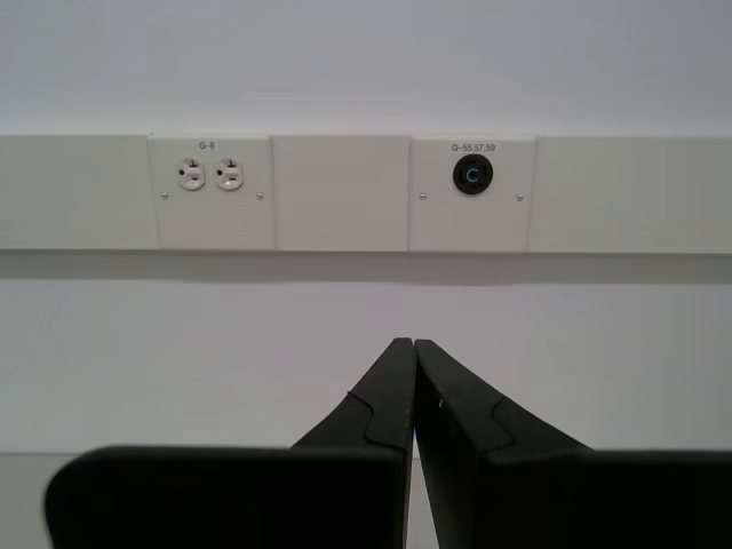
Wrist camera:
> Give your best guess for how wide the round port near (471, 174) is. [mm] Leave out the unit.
40
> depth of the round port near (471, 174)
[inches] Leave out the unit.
18.0
